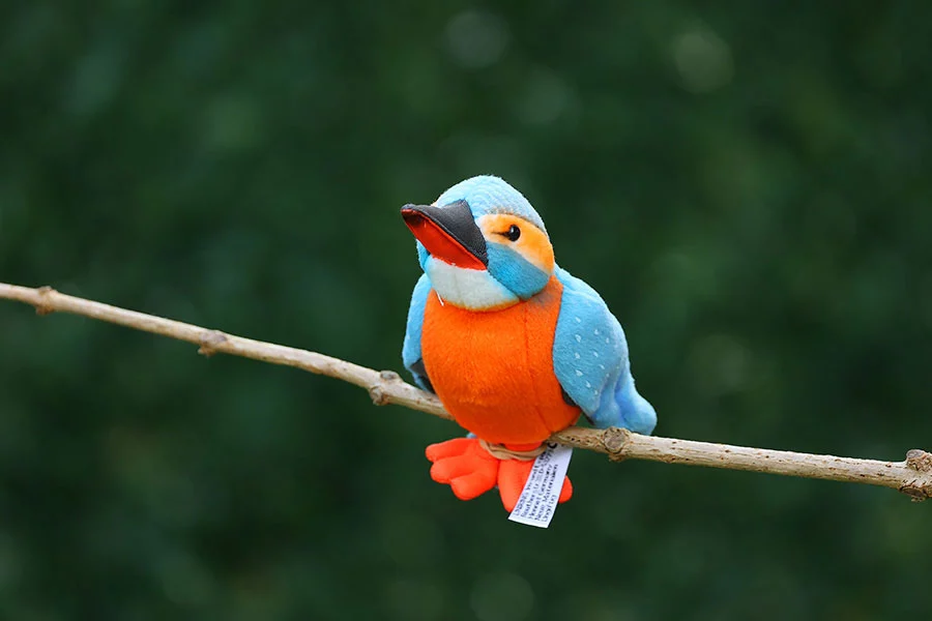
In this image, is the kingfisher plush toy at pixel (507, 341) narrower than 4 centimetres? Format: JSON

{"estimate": false}

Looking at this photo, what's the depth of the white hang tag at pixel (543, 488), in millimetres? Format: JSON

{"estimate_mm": 667}

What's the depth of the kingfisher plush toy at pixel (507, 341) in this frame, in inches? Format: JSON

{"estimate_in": 25}

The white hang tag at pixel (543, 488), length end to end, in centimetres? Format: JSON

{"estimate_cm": 3}

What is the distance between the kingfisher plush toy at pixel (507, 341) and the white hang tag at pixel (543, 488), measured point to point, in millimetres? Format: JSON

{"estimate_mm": 72}

